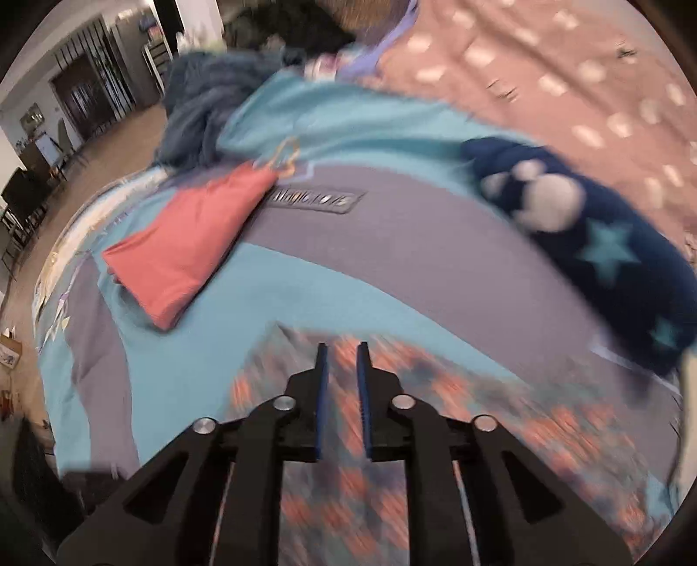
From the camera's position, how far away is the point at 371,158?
330 mm

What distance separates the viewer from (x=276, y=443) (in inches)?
2.48

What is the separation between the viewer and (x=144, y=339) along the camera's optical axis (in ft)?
0.896

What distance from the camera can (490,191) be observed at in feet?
0.885

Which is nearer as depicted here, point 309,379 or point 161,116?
point 309,379

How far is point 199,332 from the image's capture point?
23.6 cm

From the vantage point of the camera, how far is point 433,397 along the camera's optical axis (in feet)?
0.428

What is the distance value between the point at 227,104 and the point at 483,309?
0.611 m

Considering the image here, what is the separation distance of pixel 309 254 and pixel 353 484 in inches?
7.32

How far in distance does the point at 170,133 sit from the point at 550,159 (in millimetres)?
710

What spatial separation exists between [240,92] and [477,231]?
0.568m

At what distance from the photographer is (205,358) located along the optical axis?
0.203 metres

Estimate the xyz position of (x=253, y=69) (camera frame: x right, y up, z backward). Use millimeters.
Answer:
(-212, 492, -443)

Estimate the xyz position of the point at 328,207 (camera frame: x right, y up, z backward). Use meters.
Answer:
(-0.018, 0.080, -0.274)

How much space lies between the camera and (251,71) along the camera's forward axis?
44.2 centimetres

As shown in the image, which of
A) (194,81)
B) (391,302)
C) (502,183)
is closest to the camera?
(391,302)

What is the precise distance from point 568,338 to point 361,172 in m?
0.278

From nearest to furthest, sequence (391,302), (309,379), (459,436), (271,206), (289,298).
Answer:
(459,436)
(309,379)
(391,302)
(289,298)
(271,206)

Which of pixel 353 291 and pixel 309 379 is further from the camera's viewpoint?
pixel 353 291

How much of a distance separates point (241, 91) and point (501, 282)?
24.19 inches

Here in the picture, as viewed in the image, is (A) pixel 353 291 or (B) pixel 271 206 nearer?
(A) pixel 353 291

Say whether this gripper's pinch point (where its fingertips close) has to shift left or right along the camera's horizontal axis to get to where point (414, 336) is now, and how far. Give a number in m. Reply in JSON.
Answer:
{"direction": "right", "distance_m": 0.041}

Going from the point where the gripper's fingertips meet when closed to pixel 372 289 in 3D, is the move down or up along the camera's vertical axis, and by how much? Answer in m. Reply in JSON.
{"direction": "up", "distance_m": 0.032}

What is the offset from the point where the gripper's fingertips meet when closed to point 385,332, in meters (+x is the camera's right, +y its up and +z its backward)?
(0.024, 0.005, -0.036)

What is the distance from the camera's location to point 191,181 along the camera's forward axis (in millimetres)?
477

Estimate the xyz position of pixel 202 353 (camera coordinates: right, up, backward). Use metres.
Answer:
(-0.128, -0.063, -0.210)

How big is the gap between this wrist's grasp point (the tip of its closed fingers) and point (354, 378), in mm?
23
